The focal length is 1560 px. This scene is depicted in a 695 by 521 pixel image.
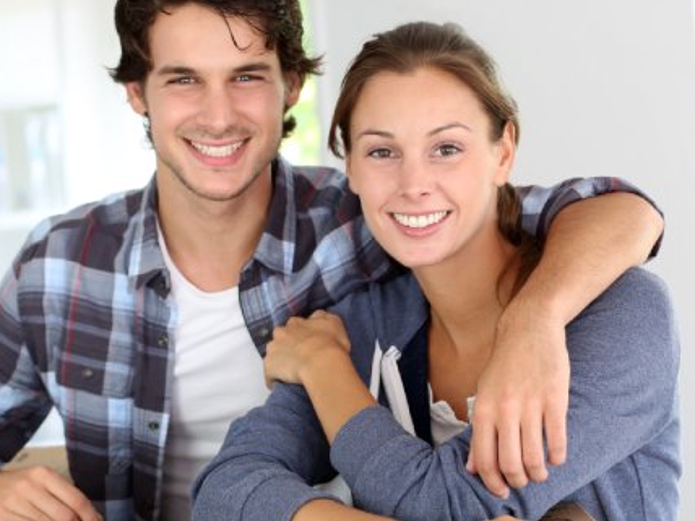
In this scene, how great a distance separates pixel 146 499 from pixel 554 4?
4.27 ft

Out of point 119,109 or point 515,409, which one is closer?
point 515,409

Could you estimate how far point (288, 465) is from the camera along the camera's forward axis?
1545 millimetres

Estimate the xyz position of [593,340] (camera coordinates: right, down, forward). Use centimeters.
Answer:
(22, 7, 141)

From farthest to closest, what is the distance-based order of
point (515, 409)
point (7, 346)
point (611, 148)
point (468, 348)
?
point (611, 148) → point (7, 346) → point (468, 348) → point (515, 409)

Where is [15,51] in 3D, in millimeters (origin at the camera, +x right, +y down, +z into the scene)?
(-986, -622, 4656)

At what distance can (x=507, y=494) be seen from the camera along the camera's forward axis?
4.36 feet

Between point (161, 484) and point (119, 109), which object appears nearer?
point (161, 484)

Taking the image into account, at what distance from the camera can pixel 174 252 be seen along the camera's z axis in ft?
6.38

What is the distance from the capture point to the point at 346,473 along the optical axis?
1.43m

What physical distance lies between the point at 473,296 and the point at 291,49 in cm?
42

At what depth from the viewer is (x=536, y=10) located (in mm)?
2820

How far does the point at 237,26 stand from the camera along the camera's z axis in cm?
181

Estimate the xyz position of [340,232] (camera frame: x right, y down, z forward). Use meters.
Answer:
(-0.01, -0.03, 1.85)

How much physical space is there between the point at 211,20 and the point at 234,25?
1.0 inches

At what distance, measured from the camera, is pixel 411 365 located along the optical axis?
1.65 meters

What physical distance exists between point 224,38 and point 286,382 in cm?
43

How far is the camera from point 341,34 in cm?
350

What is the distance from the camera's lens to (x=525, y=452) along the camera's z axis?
1313mm

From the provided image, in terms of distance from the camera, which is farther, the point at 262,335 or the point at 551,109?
the point at 551,109

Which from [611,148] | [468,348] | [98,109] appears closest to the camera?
[468,348]

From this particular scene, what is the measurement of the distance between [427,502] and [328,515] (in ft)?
0.29

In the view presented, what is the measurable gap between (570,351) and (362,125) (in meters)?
0.33
